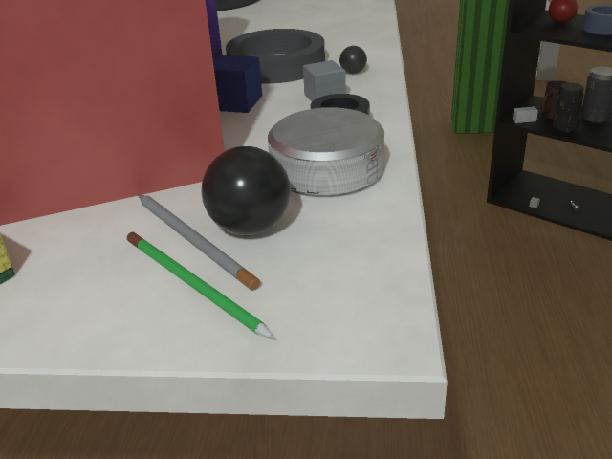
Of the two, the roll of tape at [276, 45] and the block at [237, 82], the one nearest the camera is the block.
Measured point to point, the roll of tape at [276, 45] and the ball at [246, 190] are 37.7 centimeters apart.
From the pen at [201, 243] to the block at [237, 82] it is 22.0 centimeters.
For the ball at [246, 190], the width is 5.5 centimeters.
